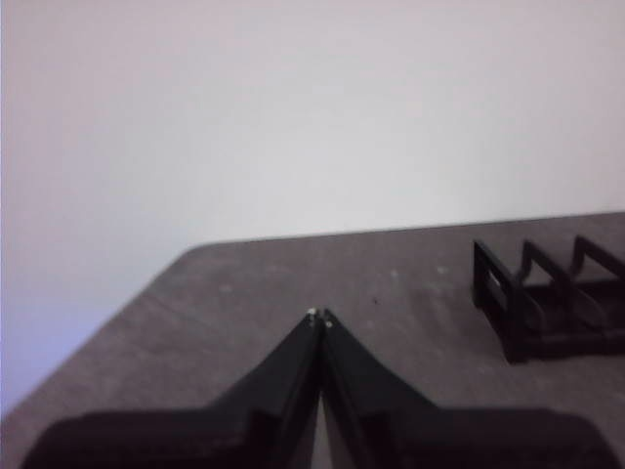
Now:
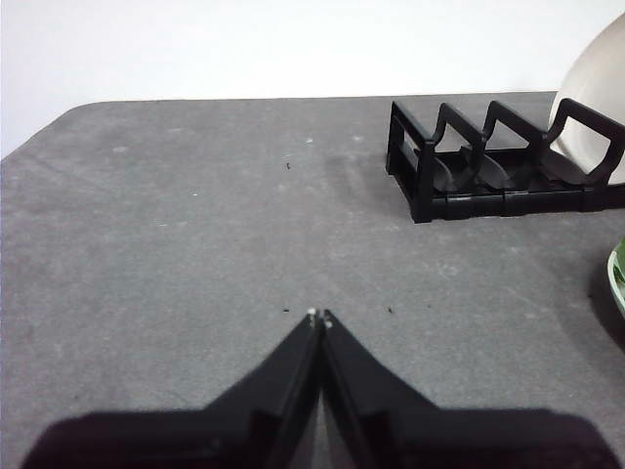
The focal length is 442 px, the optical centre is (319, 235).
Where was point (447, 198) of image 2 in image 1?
[541, 337]
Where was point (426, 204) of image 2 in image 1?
[519, 343]
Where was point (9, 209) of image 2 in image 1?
[133, 350]
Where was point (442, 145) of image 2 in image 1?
[531, 279]
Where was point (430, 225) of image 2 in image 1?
[526, 366]
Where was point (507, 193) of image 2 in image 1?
[606, 331]
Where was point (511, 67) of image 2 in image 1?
[595, 189]
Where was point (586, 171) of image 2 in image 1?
out of view
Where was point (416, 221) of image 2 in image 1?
[510, 361]
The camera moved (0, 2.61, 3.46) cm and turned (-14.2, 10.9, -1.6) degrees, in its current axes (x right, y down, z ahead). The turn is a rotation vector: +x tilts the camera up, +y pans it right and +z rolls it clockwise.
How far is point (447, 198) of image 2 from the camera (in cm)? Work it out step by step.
Same point in image 1: (541, 337)
Lens distortion: small
Corrected for the turn = (541, 337) rotated by (14.2, -10.9, 1.6) degrees = (438, 227)
Shift in y = 227 − 198 = 29 px
Pixels from centre = 227 − 235 = -8 px
Depth = (focal length × move down − pixels from centre × move ahead) / shift = (442 × 2.61 − (-8) × 3.46) / 29 = (1153.62 − (-27.68)) / 29 = 1181.3 / 29 = 40.7 cm
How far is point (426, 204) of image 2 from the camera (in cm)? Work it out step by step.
Same point in image 1: (519, 343)
Lens distortion: small
Corrected for the turn = (519, 343) rotated by (14.2, -10.9, 1.6) degrees = (419, 232)
Shift in y = 232 − 204 = 28 px
Pixels from centre = 232 − 235 = -3 px
Depth = (focal length × move down − pixels from centre × move ahead) / shift = (442 × 2.61 − (-3) × 3.46) / 28 = (1153.62 − (-10.38)) / 28 = 1164 / 28 = 41.6 cm
